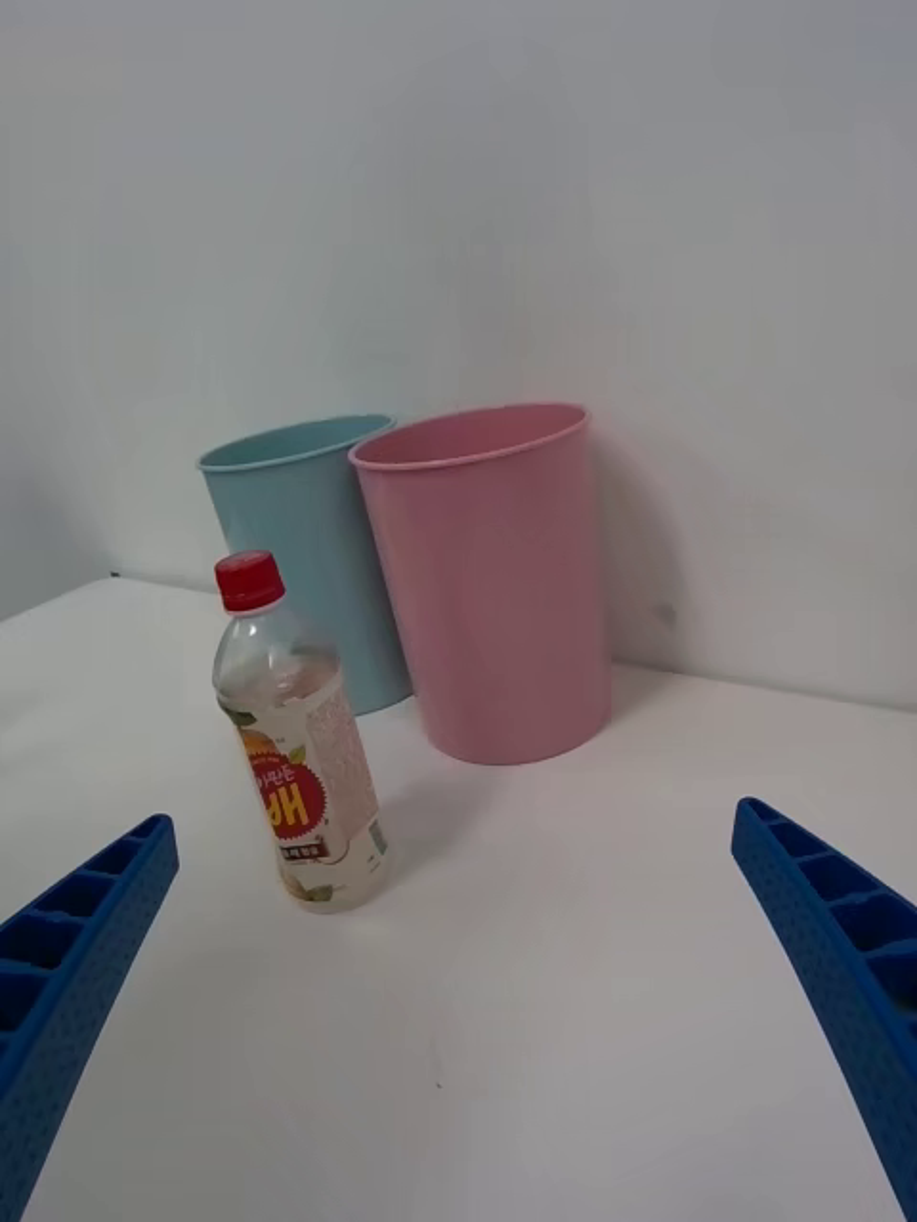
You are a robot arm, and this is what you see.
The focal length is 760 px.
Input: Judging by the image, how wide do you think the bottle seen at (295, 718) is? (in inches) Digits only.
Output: 2
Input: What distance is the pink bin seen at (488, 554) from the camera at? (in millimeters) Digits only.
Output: 463
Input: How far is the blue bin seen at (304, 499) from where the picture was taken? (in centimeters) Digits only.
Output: 55
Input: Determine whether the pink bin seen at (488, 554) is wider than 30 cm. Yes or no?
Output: no
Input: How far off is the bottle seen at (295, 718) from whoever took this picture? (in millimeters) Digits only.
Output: 382
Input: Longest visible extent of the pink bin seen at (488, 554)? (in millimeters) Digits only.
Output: 263
